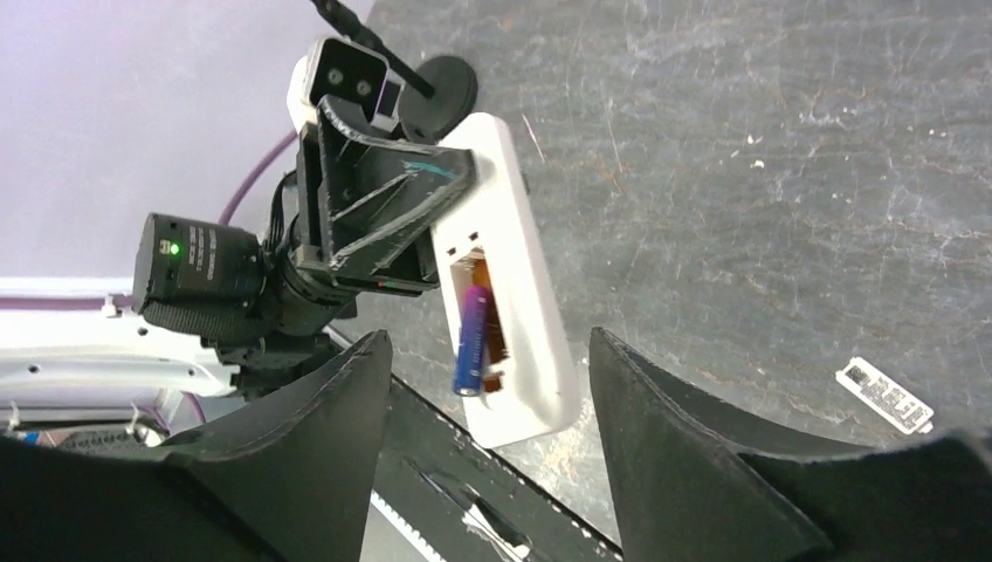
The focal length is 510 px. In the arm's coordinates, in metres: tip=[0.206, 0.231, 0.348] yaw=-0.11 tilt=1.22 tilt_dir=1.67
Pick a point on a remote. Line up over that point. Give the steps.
Remote: at (528, 338)
Where the gripper would land: (533, 353)
Error right in the picture ~ -0.003 m
Error up in the picture ~ 0.005 m
Picture right, in the arm's axes = (cos(yaw), sin(yaw)) = (cos(-0.11), sin(-0.11)) = (0.994, -0.110)
Picture up, in the arm's axes = (-sin(yaw), cos(yaw)) = (0.110, 0.994)
Move = error right * picture right + error up * picture up = -0.003 * (0.994, -0.110) + 0.005 * (0.110, 0.994) = (-0.002, 0.005) m
Goal = tip + move = (0.206, 0.231) + (-0.002, 0.005) = (0.204, 0.236) m
Length of the move = sqrt((-0.002)**2 + 0.005**2) = 0.005 m
Already lined up (within 0.02 m)? 0.005 < 0.02, so yes
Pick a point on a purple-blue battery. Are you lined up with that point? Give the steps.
Purple-blue battery: at (472, 341)
Where the gripper would land: (533, 353)
Error right in the picture ~ -0.024 m
Error up in the picture ~ 0.005 m
Picture right, in the arm's axes = (cos(yaw), sin(yaw)) = (cos(-0.11), sin(-0.11)) = (0.994, -0.110)
Picture up, in the arm's axes = (-sin(yaw), cos(yaw)) = (0.110, 0.994)
Move = error right * picture right + error up * picture up = -0.024 * (0.994, -0.110) + 0.005 * (0.110, 0.994) = (-0.023, 0.008) m
Goal = tip + move = (0.206, 0.231) + (-0.023, 0.008) = (0.183, 0.239) m
Length of the move = sqrt((-0.023)**2 + 0.008**2) = 0.024 m
Lined up (within 0.02 m)? 0.024 >= 0.02, so no
